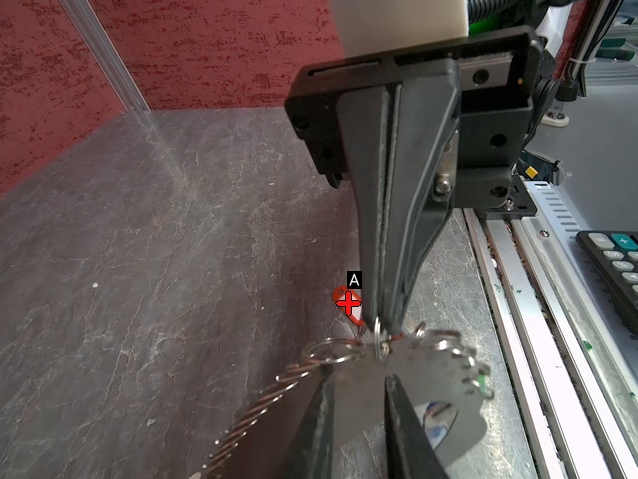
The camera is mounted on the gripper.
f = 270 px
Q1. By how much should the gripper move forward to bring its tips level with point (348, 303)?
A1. approximately 15 centimeters

